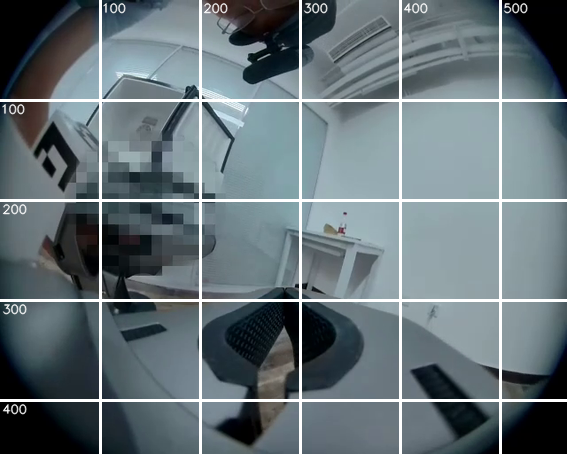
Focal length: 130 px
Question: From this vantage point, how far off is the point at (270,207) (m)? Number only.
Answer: 1.355

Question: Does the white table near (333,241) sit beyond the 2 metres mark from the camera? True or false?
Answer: False

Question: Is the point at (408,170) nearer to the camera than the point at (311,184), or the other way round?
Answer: point at (408,170)

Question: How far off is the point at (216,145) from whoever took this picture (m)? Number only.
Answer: 0.641

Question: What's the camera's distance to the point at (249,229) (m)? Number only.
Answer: 1.249

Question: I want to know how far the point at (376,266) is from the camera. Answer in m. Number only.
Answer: 1.056

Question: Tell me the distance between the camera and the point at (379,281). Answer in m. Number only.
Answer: 1.019

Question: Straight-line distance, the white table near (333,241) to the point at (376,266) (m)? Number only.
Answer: 0.580

